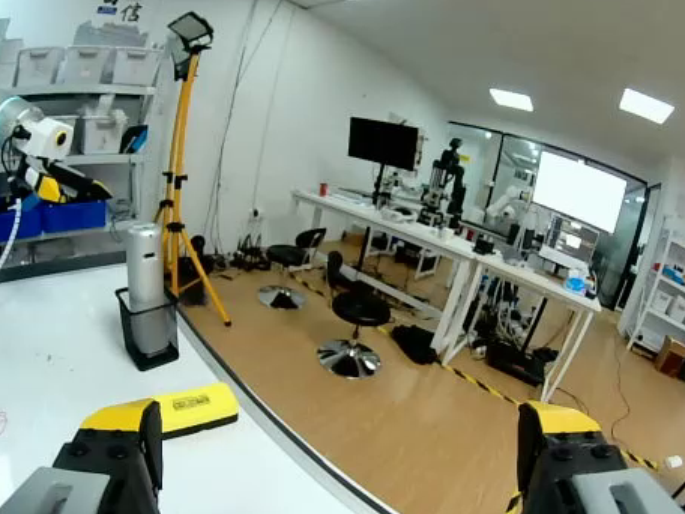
The spot at pixel <467, 492> is how far from the camera? Tell me briefly.
Roughly 1.0 m from the viewpoint.
The spot at pixel <376, 265> is how far from the camera? Tell me briefly.
Roughly 3.4 m from the viewpoint.
The spot at pixel <460, 60> is how far from the camera? Tell me briefly.
Roughly 3.1 m from the viewpoint.
The spot at pixel <416, 151> is how far from the camera? Tell me briefly.
Roughly 2.3 m from the viewpoint.
The spot at pixel <494, 220> is how far from the camera? Tell me briefly.
Roughly 2.9 m from the viewpoint.
The spot at pixel <556, 319> is how far from the camera? Tell me briefly.
Roughly 3.1 m from the viewpoint.
